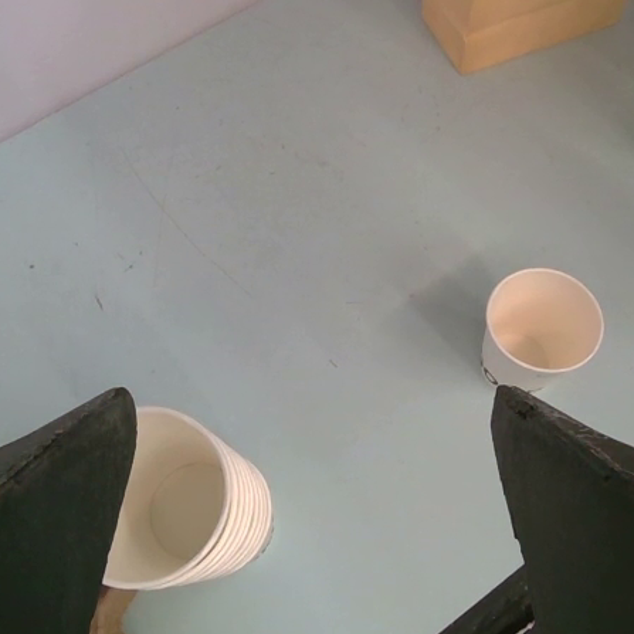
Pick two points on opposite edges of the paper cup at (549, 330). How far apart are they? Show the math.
Actual size ≈ 10.0 cm
Endpoints: (486, 324), (602, 336)
Size in pixels = √((602 - 486)² + (336 - 324)²) = 117 px
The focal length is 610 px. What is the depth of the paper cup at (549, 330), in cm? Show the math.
Distance from the camera = focal length · actual size / size in pixels = 610 · 10.0 / 117 = 52.1 cm
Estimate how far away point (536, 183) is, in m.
0.646
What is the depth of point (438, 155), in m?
0.670
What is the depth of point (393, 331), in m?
0.591
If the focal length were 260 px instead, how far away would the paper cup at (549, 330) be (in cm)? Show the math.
Distance from the camera = focal length · actual size / size in pixels = 260 · 10.0 / 117 = 22.2 cm
